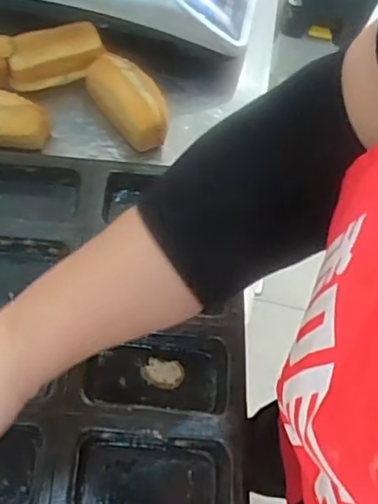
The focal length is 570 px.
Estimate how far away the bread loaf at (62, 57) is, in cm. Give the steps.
Opposite edges: (8, 67), (104, 46)
Physical size ≈ 10.1 cm
Size in the image = √((104 − 8)² + (67 − 46)²) = 98 px
Depth = focal length × physical size ÷ size in the image = 570 × 10.1 ÷ 98 = 58.7 cm
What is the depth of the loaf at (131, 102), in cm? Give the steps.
Opposite edges: (93, 61), (163, 145)
Physical size ≈ 10.7 cm
Size in the image = √((163 − 93)² + (145 − 61)²) = 109 px
Depth = focal length × physical size ÷ size in the image = 570 × 10.7 ÷ 109 = 56.0 cm
